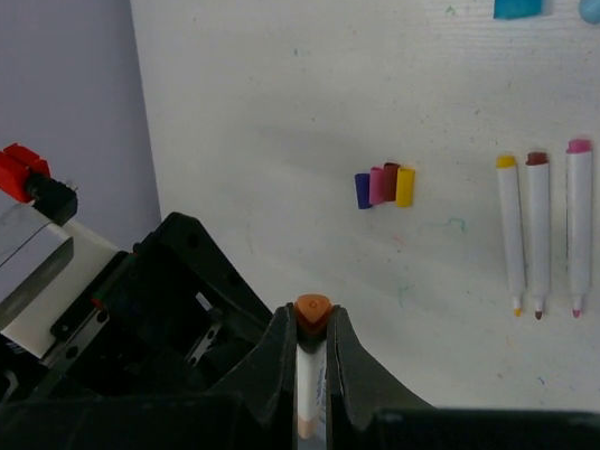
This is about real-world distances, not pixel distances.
Between the spot at pixel (545, 136) and the spot at pixel (354, 325), how far is it? -> ~26.1 cm
Is the spot at pixel (502, 175) out past 15 cm from the camera? -> Yes
what is distance between the spot at pixel (122, 80) and the spot at pixel (269, 223) -> Best guess: 37.2 cm.
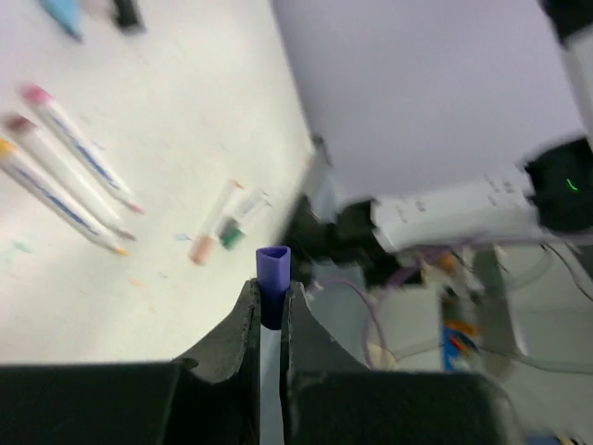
Between the spot at pixel (89, 42) and the spot at pixel (393, 122), how far is it? -> ~58.6 cm
Is the spot at pixel (89, 42) out past 50 cm from the camera? -> No
what is distance between the spot at pixel (89, 91) and the spot at pixel (553, 308) -> Best guess: 322.2 cm.
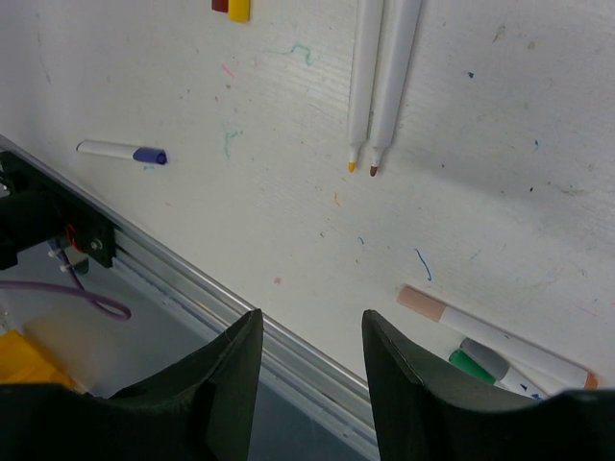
Between the spot at pixel (220, 374) and the spot at pixel (357, 323), how far is it? -> ~22.2 cm
Is the spot at pixel (220, 374) out past 20 cm from the camera? -> No
what is distance between the spot at pixel (110, 221) and the spot at pixel (394, 231) -> Best guess: 33.4 cm.
